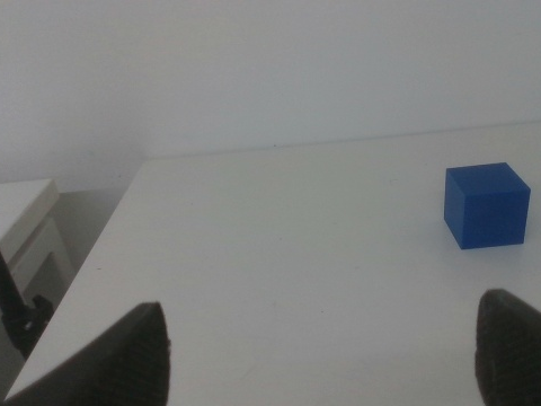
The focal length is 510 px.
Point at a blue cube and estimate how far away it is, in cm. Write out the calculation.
Location: (486, 191)
Edge pixels: (444, 209), (529, 201)
Size in the image = sqrt((529 - 444)**2 + (209 - 201)**2) = 85 px
Physical size ~ 6.7 cm
Depth = focal length * physical size / size in the image = 510 * 6.7 / 85 = 40.2 cm
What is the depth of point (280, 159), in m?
0.60
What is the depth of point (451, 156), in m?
0.56
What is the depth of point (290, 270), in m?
0.41
